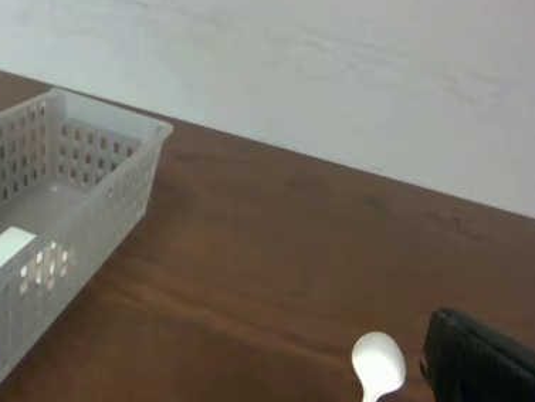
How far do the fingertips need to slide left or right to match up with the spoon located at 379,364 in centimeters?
12.6 cm right

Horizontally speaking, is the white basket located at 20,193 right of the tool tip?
nope

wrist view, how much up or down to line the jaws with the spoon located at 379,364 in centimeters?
18.3 cm down

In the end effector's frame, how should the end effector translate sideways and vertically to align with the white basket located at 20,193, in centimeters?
16.2 cm left, then 11.2 cm down

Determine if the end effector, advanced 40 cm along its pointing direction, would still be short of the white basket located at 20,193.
nope

